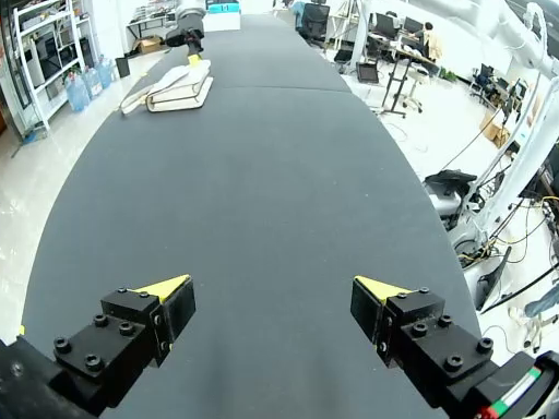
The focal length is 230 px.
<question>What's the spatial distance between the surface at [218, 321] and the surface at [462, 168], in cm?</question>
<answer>246.4 centimeters</answer>
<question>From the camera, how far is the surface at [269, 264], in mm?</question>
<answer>269 millimeters</answer>
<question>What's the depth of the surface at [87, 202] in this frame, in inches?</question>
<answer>11.5 inches</answer>
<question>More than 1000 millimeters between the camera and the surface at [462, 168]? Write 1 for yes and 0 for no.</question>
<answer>1</answer>
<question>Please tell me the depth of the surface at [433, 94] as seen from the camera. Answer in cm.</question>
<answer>299.5 centimeters</answer>
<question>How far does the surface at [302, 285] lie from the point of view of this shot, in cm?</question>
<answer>25.6 centimeters</answer>
